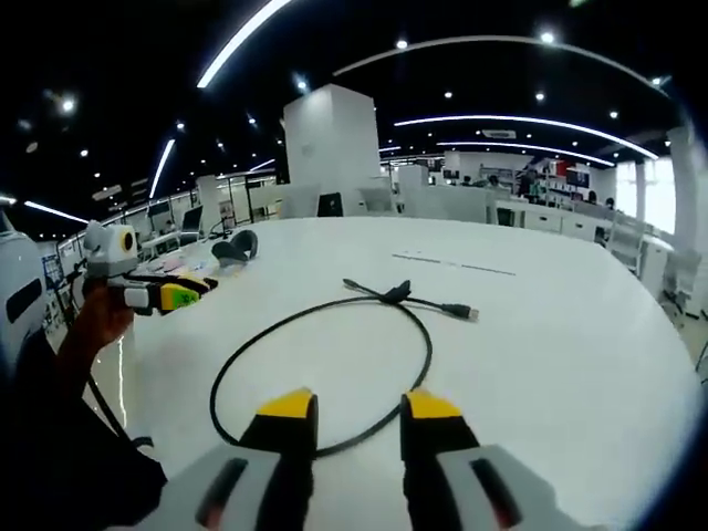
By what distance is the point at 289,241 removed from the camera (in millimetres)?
844

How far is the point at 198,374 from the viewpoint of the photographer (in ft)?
0.704

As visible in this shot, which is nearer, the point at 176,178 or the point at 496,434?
the point at 496,434

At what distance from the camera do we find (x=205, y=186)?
4.889m

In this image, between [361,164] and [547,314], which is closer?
[547,314]

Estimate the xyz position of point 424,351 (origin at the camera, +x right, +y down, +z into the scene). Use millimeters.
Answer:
(74, 78, 238)

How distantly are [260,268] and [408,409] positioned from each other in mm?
564

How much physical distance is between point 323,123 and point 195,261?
8.745ft

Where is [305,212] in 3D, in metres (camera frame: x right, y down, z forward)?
(-0.382, -0.504, 1.653)

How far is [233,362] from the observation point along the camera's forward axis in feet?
0.783

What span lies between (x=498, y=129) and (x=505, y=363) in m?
6.730

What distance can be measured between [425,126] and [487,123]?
1661 millimetres

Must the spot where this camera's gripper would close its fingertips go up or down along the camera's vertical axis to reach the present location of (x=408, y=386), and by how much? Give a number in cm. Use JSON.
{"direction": "down", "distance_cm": 4.3}

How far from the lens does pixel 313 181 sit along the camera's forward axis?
117.37 inches

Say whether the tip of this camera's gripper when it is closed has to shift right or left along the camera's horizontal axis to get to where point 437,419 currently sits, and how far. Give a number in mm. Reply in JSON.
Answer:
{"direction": "right", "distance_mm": 21}

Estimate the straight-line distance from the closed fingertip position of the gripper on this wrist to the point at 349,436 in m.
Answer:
0.072

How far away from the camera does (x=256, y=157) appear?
5.196m

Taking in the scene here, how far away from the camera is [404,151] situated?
5.631 m

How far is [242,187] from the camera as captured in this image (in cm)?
549.3

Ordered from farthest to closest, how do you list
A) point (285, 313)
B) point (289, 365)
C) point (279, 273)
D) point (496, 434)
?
point (279, 273) → point (285, 313) → point (289, 365) → point (496, 434)

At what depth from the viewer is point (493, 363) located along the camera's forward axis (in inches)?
7.86

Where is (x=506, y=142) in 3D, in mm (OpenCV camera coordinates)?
(3976, -3687, 4405)

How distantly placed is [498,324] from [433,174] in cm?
557.3

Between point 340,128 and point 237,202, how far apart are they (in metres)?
4.214

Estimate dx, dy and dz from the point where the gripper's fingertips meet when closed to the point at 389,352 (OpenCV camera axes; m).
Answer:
(0.025, 0.023, 0.115)

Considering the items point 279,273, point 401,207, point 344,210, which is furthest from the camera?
point 344,210

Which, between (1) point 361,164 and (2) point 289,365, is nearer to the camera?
(2) point 289,365
